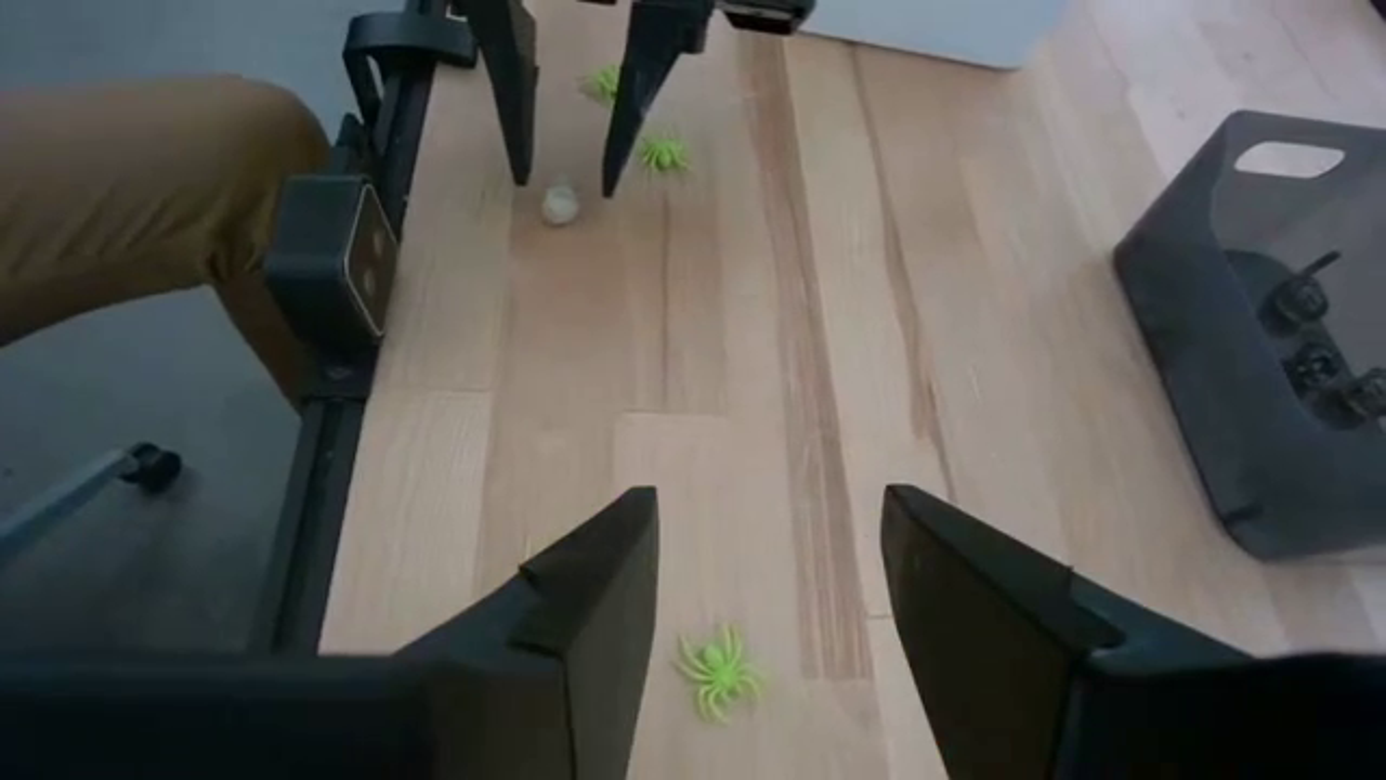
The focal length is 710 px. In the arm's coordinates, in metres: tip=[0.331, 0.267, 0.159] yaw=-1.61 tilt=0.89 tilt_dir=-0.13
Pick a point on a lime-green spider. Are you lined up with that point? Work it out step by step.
Lime-green spider: at (715, 666)
Going straight down, the gripper lands at: (675, 678)
Error right in the picture ≈ 0.015 m
Error up in the picture ≈ 0.004 m
Picture right, in the arm's axes = (cos(yaw), sin(yaw)) = (cos(-1.61), sin(-1.61)) = (-0.039, -0.999)
Picture up, in the arm's axes = (-sin(yaw), cos(yaw)) = (0.999, -0.039)
Move = error right × picture right + error up × picture up = 0.015 × (-0.039, -0.999) + 0.004 × (0.999, -0.039) = (0.003, -0.015) m
New position = tip + move = (0.331, 0.267) + (0.003, -0.015) = (0.334, 0.252) m
Distance to move = √(0.003² + (-0.015)²) = 0.015 m
Lined up (within 0.02 m)? 0.015 < 0.02, so yes
